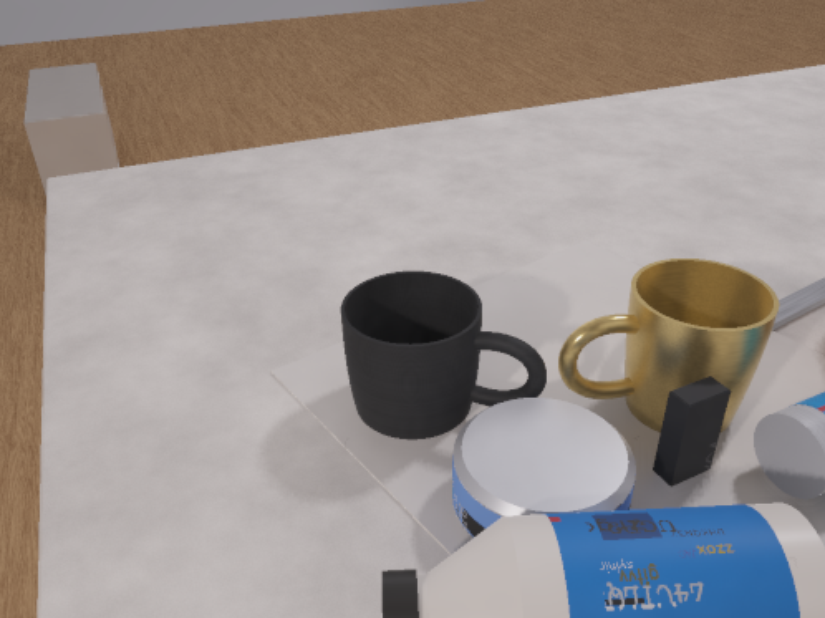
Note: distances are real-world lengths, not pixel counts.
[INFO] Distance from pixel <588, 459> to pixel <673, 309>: 13.4 cm
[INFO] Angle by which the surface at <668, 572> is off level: 22°
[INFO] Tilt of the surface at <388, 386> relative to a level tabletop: 88°
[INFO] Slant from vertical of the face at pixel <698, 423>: 0°
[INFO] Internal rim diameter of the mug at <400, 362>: 7.1 cm
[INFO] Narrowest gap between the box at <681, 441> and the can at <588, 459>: 2.2 cm
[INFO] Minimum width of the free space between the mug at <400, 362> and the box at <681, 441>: 6.1 cm
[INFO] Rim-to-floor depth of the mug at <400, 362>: 5.7 cm
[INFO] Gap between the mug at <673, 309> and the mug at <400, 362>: 0.8 cm
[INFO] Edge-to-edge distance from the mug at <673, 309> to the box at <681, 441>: 0.6 cm
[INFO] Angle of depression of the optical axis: 32°
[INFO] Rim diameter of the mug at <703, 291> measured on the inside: 6.8 cm
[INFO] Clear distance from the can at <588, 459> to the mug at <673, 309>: 1.6 cm
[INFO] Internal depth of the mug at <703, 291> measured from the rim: 7.0 cm
